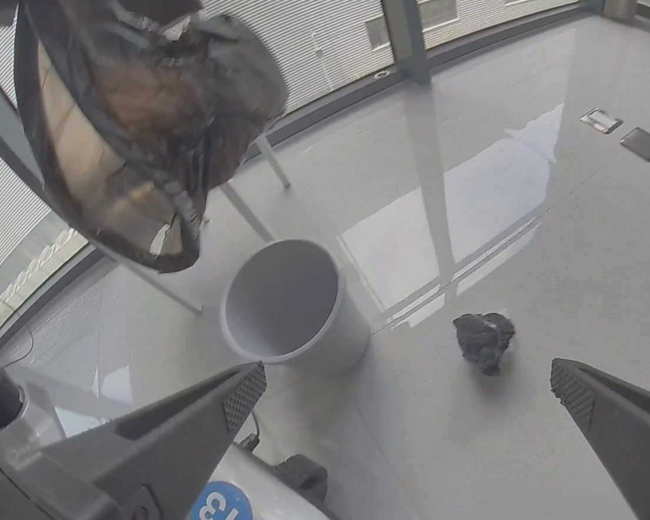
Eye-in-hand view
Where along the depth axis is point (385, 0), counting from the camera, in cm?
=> 92.8 cm
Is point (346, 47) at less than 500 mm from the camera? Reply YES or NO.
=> NO
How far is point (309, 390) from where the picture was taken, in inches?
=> 26.0 in
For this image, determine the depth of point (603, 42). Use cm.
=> 86.2 cm
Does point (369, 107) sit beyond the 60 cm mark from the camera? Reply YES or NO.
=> YES
